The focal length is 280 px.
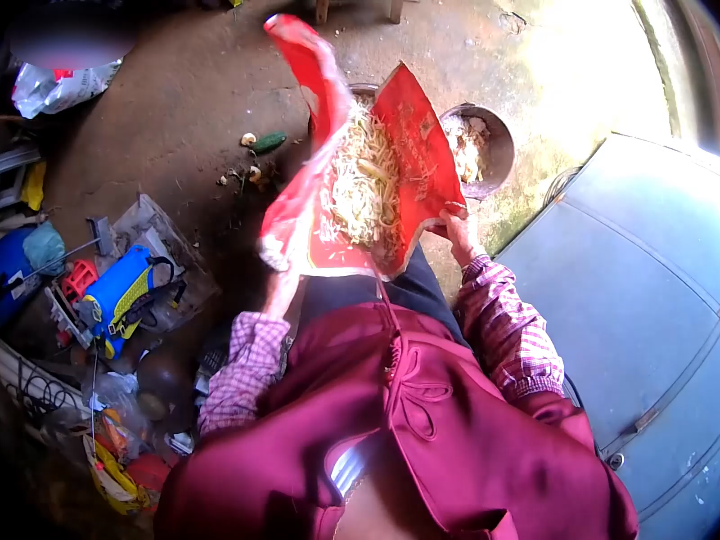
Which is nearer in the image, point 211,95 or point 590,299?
point 590,299

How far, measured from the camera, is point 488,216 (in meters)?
1.116

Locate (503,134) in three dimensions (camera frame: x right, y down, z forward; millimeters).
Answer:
(482, -464, 771)

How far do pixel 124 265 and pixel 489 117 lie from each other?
1.516 meters

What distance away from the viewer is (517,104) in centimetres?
85.9

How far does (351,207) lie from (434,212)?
0.797 feet

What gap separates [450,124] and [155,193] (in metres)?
1.271

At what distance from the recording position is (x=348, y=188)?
72.4cm

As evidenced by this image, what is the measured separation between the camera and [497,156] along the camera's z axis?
866mm

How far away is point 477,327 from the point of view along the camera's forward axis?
40.5 centimetres

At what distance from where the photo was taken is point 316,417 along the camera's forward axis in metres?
0.184

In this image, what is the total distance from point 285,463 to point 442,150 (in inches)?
23.22

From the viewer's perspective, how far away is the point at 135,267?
898 mm

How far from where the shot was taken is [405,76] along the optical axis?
60.6 cm

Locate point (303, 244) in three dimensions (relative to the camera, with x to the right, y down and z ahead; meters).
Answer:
(-0.112, -0.051, 0.543)

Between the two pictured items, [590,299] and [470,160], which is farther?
[470,160]

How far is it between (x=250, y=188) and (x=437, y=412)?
1.092 m

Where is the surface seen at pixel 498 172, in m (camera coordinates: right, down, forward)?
(0.493, -0.353, 0.862)

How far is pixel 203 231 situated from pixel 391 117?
3.075ft

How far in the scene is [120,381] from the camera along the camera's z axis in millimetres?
928
